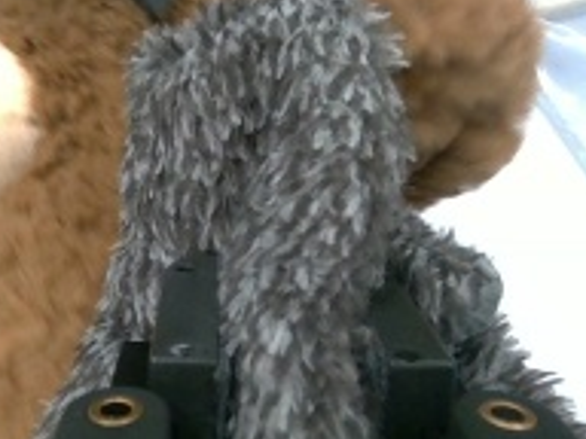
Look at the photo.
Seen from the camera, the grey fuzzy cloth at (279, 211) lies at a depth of 3.5 in.
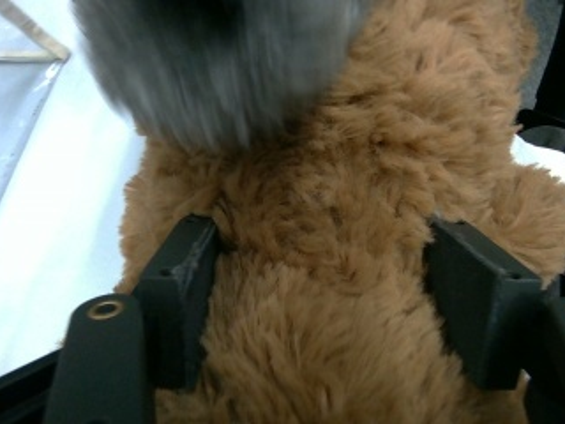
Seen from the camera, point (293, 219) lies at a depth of 3.6 in.
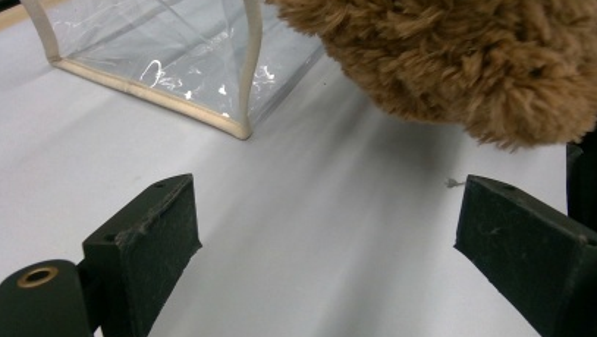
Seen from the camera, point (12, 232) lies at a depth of 7.3 in.
